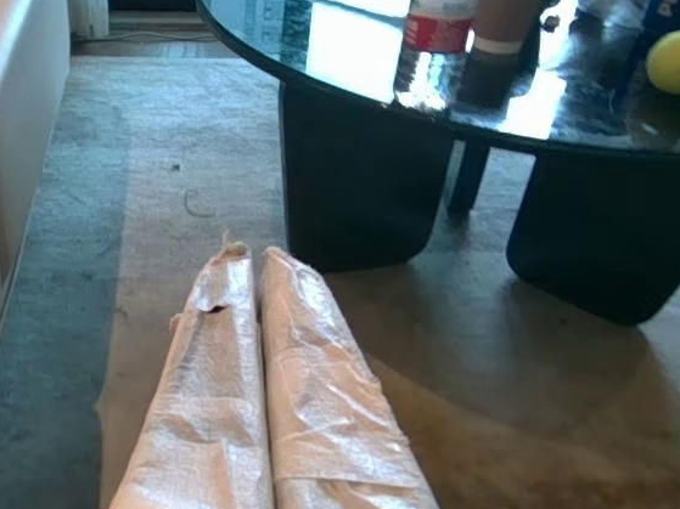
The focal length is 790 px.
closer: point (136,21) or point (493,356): point (493,356)
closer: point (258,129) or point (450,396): point (450,396)
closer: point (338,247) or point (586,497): point (586,497)
